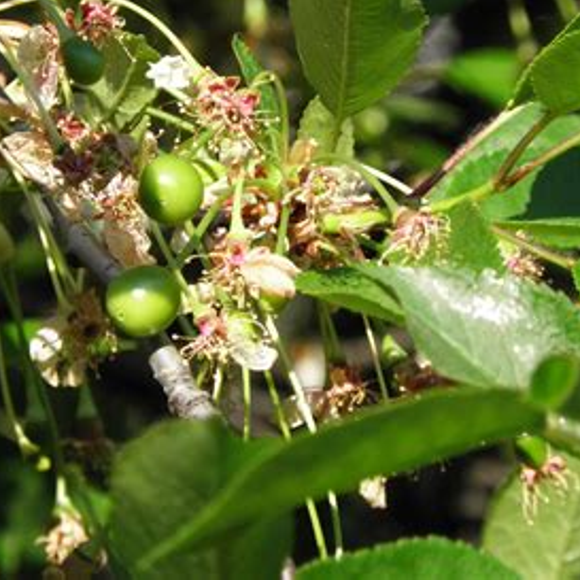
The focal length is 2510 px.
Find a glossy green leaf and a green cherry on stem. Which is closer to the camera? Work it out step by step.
Glossy green leaf: pixel (355, 457), depth ~ 27.3 cm
Green cherry on stem: pixel (143, 300), depth ~ 35.4 cm
Compare the depths: 27.3 < 35.4
Closer: glossy green leaf
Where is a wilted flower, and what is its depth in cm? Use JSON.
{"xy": [73, 343], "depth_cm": 39.9}
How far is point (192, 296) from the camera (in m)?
0.369
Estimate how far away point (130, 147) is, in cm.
37.9
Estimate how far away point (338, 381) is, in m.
0.390
